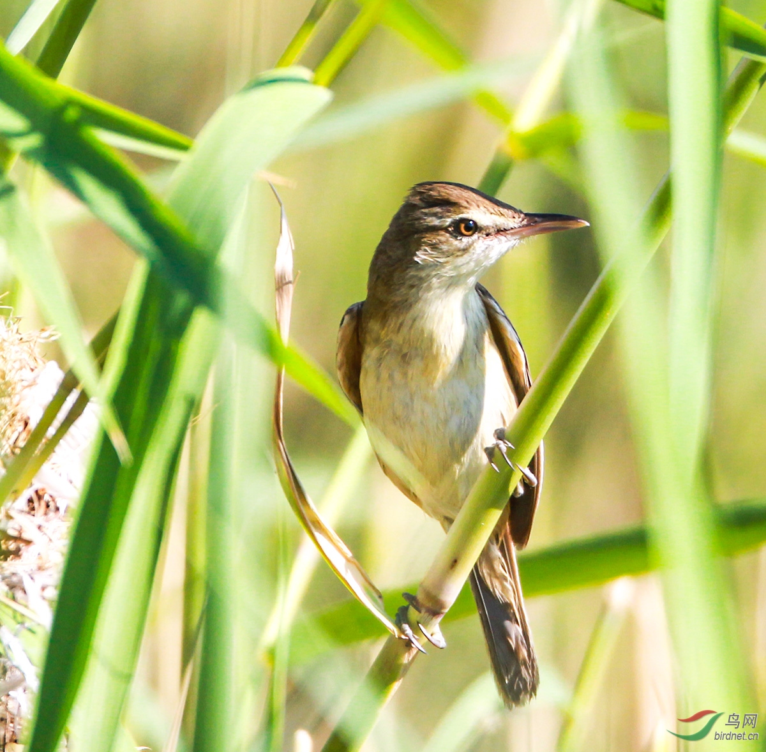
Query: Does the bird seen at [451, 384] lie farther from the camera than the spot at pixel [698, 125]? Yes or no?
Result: yes
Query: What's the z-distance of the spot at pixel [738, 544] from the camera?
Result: 31.3 centimetres
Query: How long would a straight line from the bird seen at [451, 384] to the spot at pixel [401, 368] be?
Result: 1.9 centimetres
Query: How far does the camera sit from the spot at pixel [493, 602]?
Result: 43.1 centimetres
